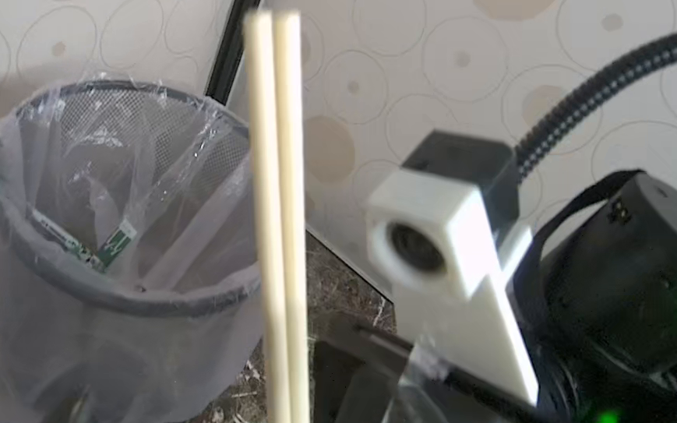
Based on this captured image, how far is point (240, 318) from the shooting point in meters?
0.364

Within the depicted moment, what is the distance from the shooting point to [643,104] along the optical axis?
2.052 feet

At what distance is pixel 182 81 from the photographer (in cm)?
78.3

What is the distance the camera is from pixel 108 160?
18.48 inches

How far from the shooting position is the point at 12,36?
47.0cm

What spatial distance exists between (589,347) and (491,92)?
487 millimetres

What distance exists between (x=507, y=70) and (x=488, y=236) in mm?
547

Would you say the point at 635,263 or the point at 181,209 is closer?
the point at 635,263

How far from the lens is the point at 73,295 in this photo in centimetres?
29.4

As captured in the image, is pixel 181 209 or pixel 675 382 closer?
pixel 675 382

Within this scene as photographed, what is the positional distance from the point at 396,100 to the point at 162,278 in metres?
0.413

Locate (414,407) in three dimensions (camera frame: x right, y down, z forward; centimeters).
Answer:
(1.1, 2.9, 9.6)

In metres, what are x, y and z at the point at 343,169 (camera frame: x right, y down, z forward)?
(0.002, -0.065, 0.838)

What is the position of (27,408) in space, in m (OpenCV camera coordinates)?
(-0.207, 0.122, 0.340)

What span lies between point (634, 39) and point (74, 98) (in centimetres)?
57.3

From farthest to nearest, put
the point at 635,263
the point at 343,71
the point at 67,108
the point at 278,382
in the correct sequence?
the point at 343,71, the point at 67,108, the point at 635,263, the point at 278,382

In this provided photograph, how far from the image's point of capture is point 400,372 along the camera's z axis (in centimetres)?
21.0

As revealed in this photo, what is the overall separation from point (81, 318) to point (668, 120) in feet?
2.001

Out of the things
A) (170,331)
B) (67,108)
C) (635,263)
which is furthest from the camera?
(67,108)

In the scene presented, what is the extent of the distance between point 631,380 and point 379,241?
135 millimetres

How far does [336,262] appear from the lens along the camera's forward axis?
81.3 cm

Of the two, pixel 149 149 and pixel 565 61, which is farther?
pixel 565 61

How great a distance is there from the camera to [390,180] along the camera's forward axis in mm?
178
